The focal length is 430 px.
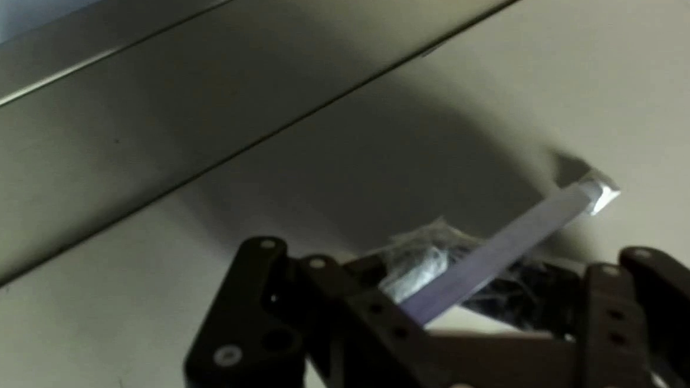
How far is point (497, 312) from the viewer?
5.49 inches

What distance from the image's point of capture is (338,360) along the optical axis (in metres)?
0.098

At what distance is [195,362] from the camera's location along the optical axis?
8.2 cm

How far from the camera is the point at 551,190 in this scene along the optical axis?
177 millimetres

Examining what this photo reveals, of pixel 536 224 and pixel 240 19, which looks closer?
pixel 536 224

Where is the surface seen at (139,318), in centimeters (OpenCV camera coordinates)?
(-7.7, 4.7, 16.2)

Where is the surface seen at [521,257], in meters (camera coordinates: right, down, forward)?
(0.056, 0.020, 0.137)

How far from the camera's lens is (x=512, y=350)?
88 millimetres

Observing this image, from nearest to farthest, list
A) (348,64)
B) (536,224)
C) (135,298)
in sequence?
(536,224) < (135,298) < (348,64)

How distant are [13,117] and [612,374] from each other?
0.243 m

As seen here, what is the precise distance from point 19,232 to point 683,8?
318mm

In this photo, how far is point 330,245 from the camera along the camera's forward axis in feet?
0.560

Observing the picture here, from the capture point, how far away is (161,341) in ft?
0.518

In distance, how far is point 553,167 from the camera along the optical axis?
0.181 m

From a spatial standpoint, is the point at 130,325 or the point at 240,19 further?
the point at 240,19

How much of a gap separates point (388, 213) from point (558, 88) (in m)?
0.100

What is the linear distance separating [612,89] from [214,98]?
181 millimetres

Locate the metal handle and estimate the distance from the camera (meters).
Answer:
(509, 242), 0.136 meters
